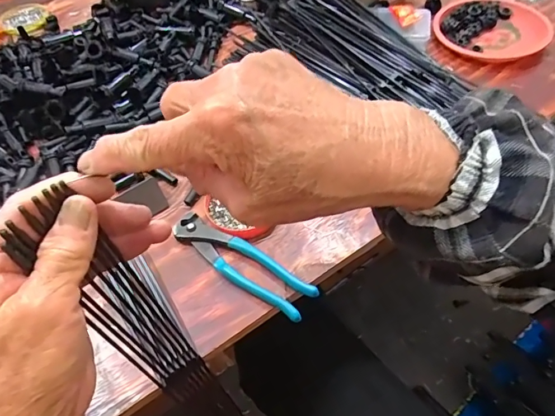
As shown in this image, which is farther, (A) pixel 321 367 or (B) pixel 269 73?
(A) pixel 321 367

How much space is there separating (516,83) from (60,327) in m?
0.594

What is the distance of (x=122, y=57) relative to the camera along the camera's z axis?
23.57 inches

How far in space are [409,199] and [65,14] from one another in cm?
81.4

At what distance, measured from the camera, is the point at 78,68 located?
57.3 cm

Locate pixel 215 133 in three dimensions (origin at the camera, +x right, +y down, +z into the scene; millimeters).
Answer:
(-25, -30, 169)

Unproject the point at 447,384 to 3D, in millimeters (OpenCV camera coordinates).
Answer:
(435, 451, 1075)

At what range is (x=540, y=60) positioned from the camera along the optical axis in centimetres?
58.8

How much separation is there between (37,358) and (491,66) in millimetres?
626

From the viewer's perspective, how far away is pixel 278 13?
663 mm

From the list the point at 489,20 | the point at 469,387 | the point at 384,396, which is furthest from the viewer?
the point at 469,387

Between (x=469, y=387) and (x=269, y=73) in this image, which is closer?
(x=269, y=73)

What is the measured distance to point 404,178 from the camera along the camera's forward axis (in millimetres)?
187

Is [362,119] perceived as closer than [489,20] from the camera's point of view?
Yes

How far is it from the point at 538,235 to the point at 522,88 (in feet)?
1.485

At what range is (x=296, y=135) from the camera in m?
0.176

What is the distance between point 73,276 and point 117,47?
505mm

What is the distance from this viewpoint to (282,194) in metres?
0.183

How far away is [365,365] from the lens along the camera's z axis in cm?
51.2

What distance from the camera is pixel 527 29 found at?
621 mm

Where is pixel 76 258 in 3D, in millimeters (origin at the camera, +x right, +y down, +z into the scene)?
(-97, 24, 203)

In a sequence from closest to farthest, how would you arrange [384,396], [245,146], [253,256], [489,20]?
[245,146]
[253,256]
[384,396]
[489,20]

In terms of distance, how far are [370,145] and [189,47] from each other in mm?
542
